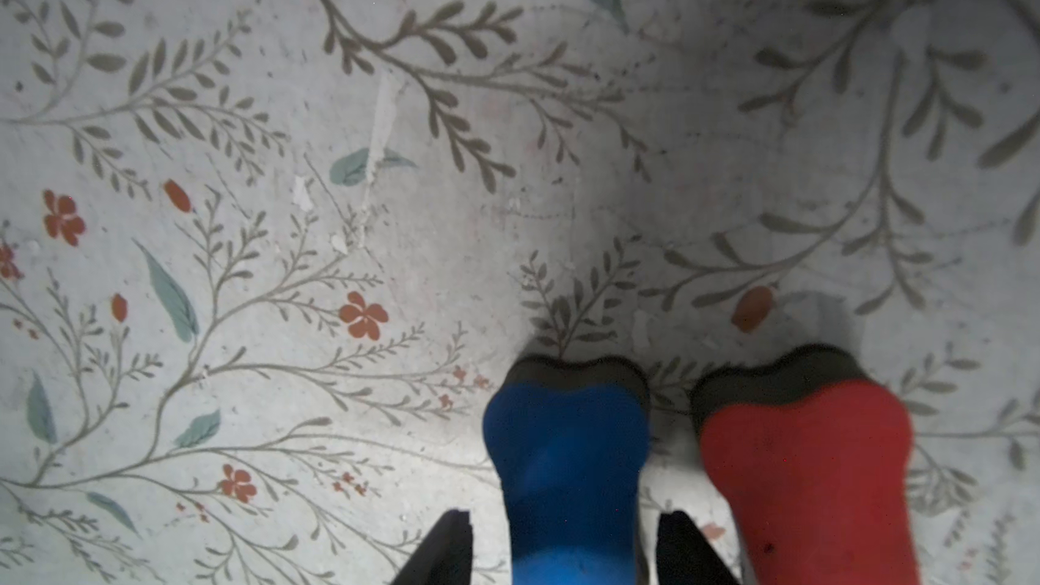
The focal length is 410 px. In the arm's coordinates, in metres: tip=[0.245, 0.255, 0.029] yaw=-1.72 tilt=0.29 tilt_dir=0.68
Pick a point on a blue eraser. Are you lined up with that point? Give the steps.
Blue eraser: pixel (572, 447)
Spot straight below the gripper: (570, 532)
Gap right in the picture: about 0.001 m
Gap up in the picture: about 0.021 m
Picture right, in the arm's axes = (cos(yaw), sin(yaw)) = (cos(-1.72), sin(-1.72)) = (-0.149, -0.989)
Picture up, in the arm's axes = (-sin(yaw), cos(yaw)) = (0.989, -0.149)
Move = gap right * picture right + gap up * picture up = 0.001 * (-0.149, -0.989) + 0.021 * (0.989, -0.149) = (0.021, -0.004) m
Target = tip + move = (0.245, 0.255) + (0.021, -0.004) = (0.266, 0.251) m
Distance to move = sqrt(0.021^2 + (-0.004)^2) = 0.021 m
Lined up (within 0.02 m)? 0.021 >= 0.02, so no
